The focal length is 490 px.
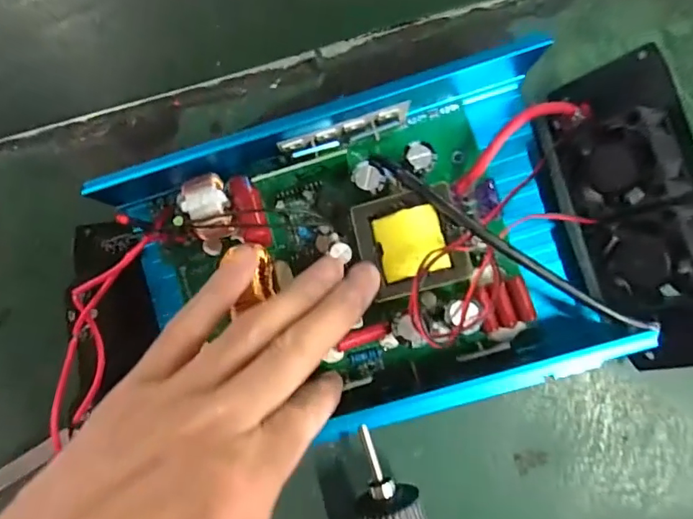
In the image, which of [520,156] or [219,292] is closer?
[219,292]

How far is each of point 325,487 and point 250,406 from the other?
0.386 ft

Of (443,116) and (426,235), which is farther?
(443,116)

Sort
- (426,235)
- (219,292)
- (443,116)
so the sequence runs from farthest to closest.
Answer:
(443,116) > (426,235) > (219,292)

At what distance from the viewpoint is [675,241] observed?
0.685ft

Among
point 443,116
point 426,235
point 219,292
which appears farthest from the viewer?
point 443,116

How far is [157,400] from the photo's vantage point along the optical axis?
0.531 ft

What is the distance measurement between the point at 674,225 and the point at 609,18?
126 millimetres

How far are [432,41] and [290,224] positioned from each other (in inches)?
4.96

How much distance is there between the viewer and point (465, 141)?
9.79 inches

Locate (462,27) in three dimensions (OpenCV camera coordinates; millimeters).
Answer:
(61, -125, 269)

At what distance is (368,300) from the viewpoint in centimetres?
20.6

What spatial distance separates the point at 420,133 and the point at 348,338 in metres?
0.11

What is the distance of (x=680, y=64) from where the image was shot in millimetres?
263

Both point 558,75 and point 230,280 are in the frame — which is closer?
point 230,280

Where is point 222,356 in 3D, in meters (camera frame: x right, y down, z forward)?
(-0.045, 0.035, 0.174)

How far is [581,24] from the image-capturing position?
0.27m

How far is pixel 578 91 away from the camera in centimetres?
24.3

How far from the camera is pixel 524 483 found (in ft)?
0.84

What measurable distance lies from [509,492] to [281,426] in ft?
0.48

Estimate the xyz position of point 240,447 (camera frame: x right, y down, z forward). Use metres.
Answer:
(-0.033, 0.059, 0.150)

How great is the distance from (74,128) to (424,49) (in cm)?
20.4

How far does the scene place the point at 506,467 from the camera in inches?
10.15
